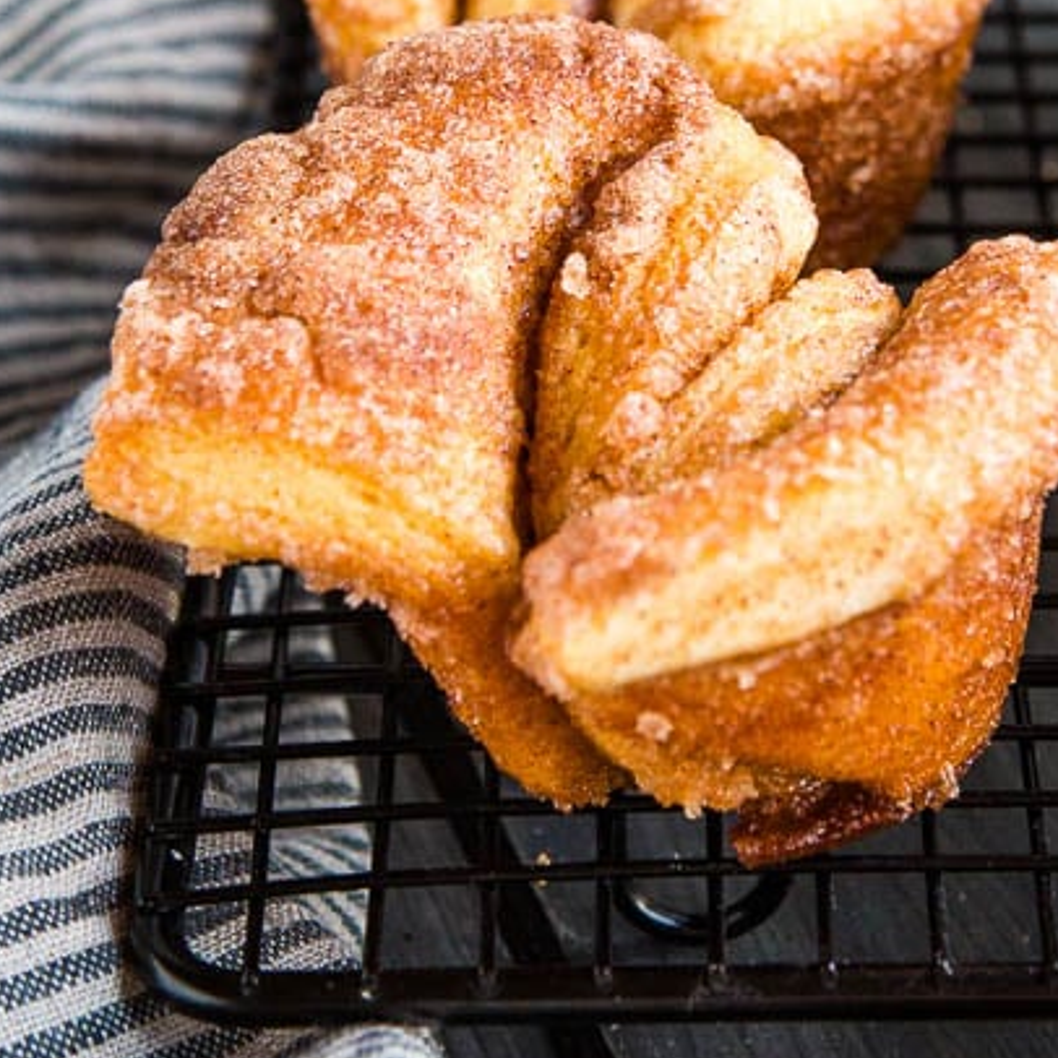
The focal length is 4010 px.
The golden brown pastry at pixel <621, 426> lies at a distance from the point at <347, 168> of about 40 mm.
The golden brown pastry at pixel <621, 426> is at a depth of 385 mm.
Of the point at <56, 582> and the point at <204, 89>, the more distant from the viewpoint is the point at <204, 89>.
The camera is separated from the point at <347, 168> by 401 mm.
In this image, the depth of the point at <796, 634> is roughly 375 mm.
